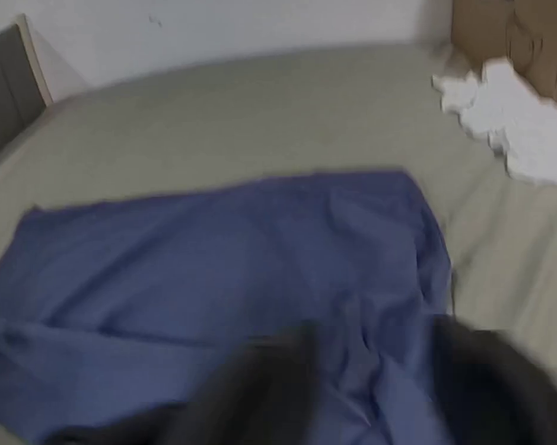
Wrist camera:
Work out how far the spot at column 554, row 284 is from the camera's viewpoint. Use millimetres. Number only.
237
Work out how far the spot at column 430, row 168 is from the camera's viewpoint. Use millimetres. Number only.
398
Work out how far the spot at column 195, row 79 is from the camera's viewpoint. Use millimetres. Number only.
859
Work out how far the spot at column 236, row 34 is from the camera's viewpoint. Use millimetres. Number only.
929
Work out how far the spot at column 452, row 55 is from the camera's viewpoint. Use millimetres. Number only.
695
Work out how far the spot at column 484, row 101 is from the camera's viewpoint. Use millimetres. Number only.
443
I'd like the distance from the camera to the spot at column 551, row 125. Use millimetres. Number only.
336
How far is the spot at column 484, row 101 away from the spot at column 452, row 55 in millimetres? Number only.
353
